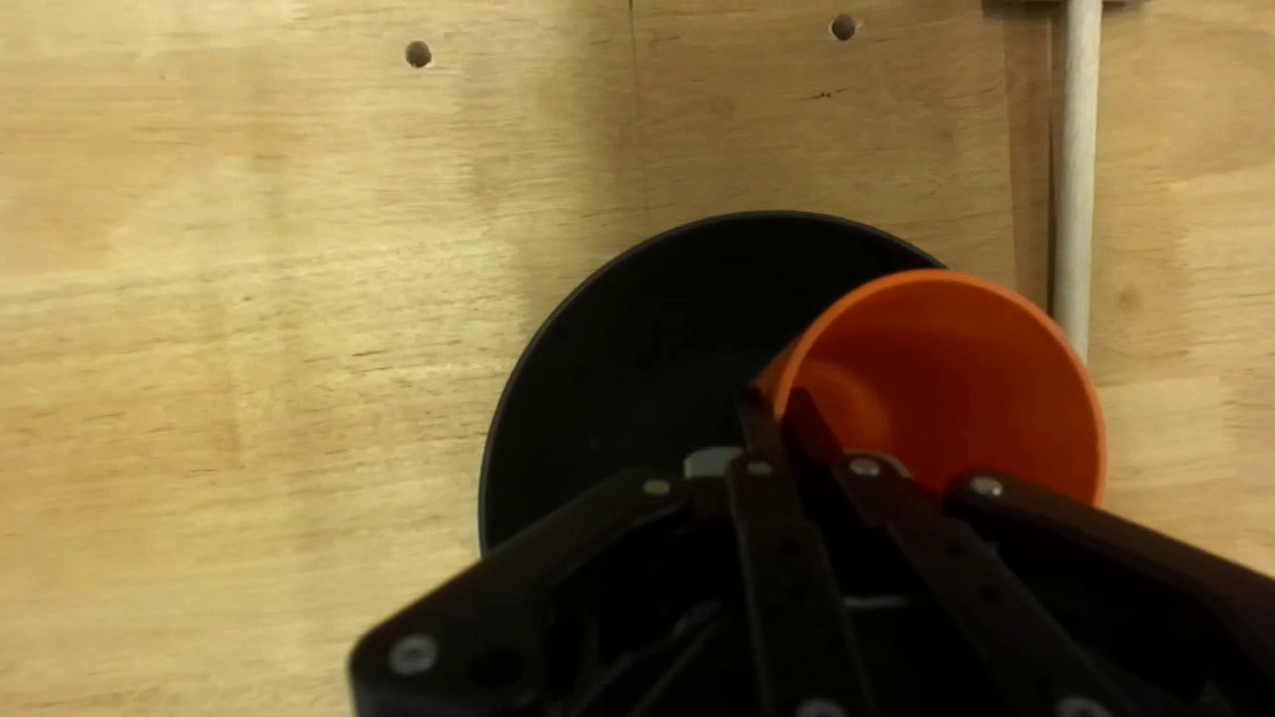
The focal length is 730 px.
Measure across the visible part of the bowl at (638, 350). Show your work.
Real size ≈ 13.8 cm
Edges: (479, 514), (832, 217)
Size in pixels = √((832 − 479)² + (514 − 217)²) = 461 px
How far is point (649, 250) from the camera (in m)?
0.218
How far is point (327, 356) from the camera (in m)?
0.277
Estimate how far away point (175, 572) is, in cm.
27.6
